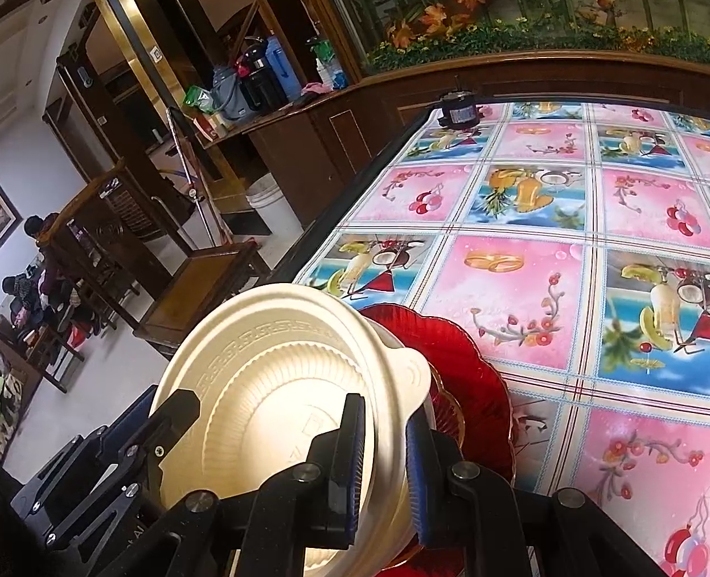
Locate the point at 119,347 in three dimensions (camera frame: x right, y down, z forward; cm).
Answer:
(-179.1, 40.8, 218.7)

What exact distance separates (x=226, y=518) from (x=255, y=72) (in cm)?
181.7

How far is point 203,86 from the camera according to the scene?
168.0 centimetres

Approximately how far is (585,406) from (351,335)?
16.3 cm

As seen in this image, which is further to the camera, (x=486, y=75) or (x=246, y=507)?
(x=486, y=75)

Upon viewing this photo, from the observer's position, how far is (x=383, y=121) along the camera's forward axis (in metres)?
1.400

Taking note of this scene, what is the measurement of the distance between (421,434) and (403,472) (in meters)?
0.017

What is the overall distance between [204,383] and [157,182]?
3.695m

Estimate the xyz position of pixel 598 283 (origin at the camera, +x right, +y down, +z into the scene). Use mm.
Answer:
(191, -7, 228)

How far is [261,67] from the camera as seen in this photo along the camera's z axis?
4.808ft

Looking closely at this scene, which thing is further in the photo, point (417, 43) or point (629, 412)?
point (417, 43)

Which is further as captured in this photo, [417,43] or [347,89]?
[347,89]

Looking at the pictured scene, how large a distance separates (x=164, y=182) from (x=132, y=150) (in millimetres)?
530

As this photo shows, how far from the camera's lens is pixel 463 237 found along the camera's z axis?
0.328 m

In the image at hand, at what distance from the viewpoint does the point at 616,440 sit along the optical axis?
0.150m

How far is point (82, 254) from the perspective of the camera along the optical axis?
2075 millimetres

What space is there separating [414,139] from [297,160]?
45.75 inches

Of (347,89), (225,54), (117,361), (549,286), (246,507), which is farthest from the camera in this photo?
(117,361)

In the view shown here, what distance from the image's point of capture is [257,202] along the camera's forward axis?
1940 millimetres

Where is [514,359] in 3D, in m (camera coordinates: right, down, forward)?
(0.110, 0.048, 0.220)

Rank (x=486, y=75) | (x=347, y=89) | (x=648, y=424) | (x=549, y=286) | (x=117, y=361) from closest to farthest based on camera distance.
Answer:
(x=648, y=424), (x=549, y=286), (x=486, y=75), (x=347, y=89), (x=117, y=361)

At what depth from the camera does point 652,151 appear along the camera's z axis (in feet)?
1.022

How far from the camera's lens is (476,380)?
0.588 ft
